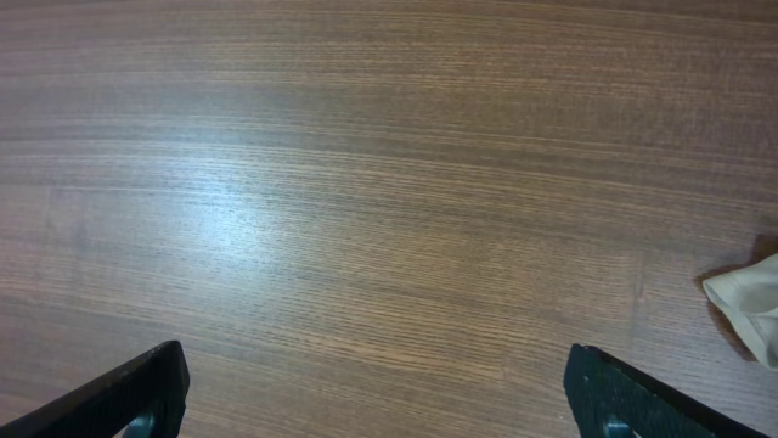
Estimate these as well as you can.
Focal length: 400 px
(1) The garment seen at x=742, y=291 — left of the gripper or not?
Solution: no
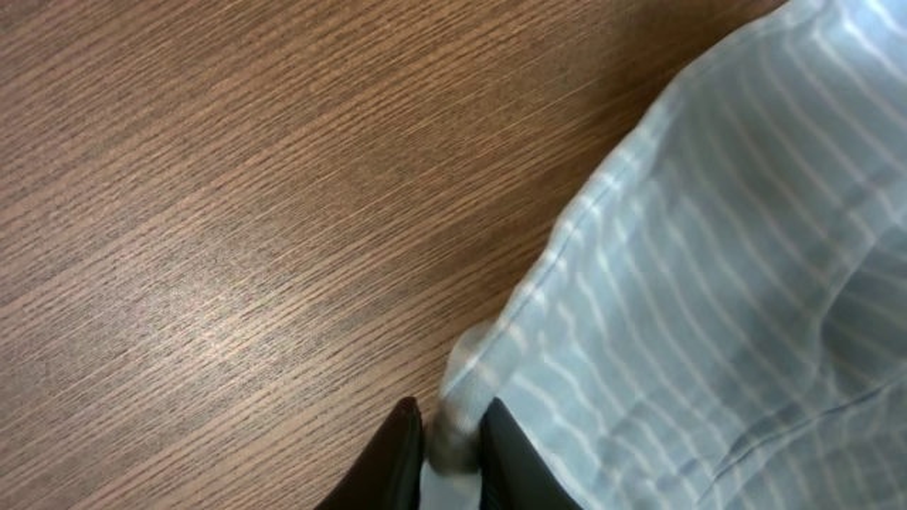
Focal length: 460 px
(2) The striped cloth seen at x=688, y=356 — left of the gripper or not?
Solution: no
